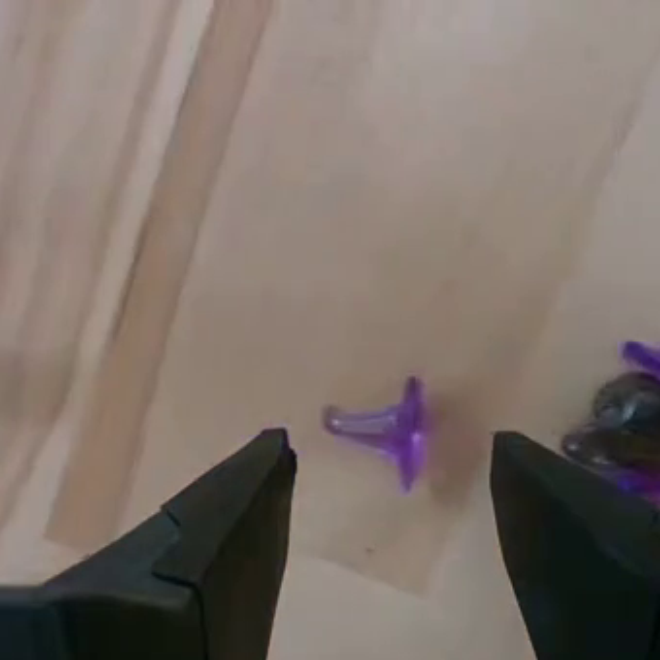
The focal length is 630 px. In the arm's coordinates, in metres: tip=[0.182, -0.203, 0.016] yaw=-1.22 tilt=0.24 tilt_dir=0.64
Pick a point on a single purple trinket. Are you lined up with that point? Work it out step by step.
Single purple trinket: at (377, 420)
Spot straight below the gripper: (398, 430)
Offset right in the image ≈ -0.004 m
Offset up in the image ≈ 0.001 m
Image right, in the arm's axes = (cos(yaw), sin(yaw)) = (cos(-1.22), sin(-1.22)) = (0.344, -0.939)
Image up, in the arm's axes = (-sin(yaw), cos(yaw)) = (0.939, 0.344)
Move = offset right × image right + offset up × image up = -0.004 × (0.344, -0.939) + 0.001 × (0.939, 0.344) = (0.000, 0.004) m
Target = tip + move = (0.182, -0.203) + (0.000, 0.004) = (0.182, -0.199) m
Length of the move = √(0.000² + 0.004²) = 0.004 m
Lined up (within 0.02 m)? 0.004 < 0.02, so yes
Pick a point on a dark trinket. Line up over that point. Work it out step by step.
Dark trinket: at (645, 412)
Spot straight below the gripper: (398, 430)
Offset right in the image ≈ 0.048 m
Offset up in the image ≈ 0.006 m
Image right, in the arm's axes = (cos(yaw), sin(yaw)) = (cos(-1.22), sin(-1.22)) = (0.344, -0.939)
Image up, in the arm's axes = (-sin(yaw), cos(yaw)) = (0.939, 0.344)
Move = offset right × image right + offset up × image up = 0.048 × (0.344, -0.939) + 0.006 × (0.939, 0.344) = (0.022, -0.043) m
Target = tip + move = (0.182, -0.203) + (0.022, -0.043) = (0.204, -0.246) m
Length of the move = √(0.022² + (-0.043)²) = 0.048 m
Lined up already (within 0.02 m)? 0.048 ≥ 0.02, so no
